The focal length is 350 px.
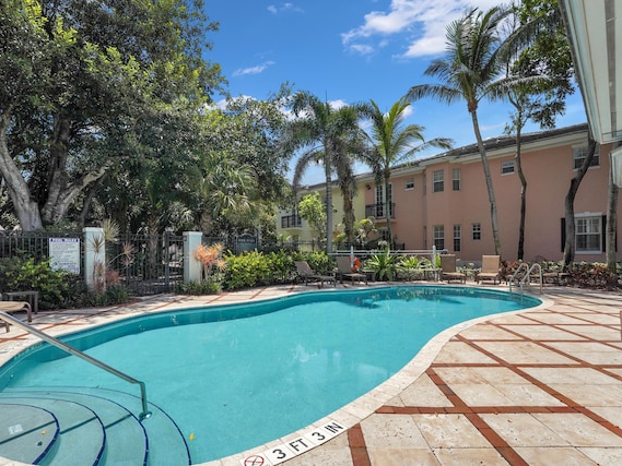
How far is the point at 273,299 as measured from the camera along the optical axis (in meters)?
11.1

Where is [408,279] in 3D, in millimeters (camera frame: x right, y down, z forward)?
(4408, 2126, 15940)

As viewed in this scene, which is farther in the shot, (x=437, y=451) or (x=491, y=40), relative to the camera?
(x=491, y=40)

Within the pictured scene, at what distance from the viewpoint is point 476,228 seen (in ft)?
67.5

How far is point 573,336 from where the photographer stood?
614cm

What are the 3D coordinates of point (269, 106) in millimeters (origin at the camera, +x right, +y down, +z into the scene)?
(-2064, -6316, 17572)

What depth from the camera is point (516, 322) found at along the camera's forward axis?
7.32 metres

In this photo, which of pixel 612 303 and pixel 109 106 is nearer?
pixel 612 303

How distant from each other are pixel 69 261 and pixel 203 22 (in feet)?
38.8

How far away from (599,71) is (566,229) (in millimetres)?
13291

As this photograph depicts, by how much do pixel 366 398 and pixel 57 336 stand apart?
6010 millimetres

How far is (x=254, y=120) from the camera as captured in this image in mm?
17451

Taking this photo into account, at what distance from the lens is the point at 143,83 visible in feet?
36.2

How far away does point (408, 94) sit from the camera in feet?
56.7

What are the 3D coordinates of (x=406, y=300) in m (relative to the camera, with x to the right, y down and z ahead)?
(3.26, 2.32, 12.05)

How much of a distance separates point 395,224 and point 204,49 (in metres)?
15.8

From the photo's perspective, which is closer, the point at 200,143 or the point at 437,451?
the point at 437,451

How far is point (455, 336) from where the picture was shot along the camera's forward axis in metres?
6.19

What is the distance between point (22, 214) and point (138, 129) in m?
4.81

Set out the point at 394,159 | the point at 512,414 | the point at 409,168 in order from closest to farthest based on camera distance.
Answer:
the point at 512,414 < the point at 394,159 < the point at 409,168

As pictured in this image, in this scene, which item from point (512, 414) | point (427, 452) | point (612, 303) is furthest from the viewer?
point (612, 303)

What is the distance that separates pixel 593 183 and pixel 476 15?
9.55 metres

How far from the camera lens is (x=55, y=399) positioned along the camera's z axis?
14.3ft
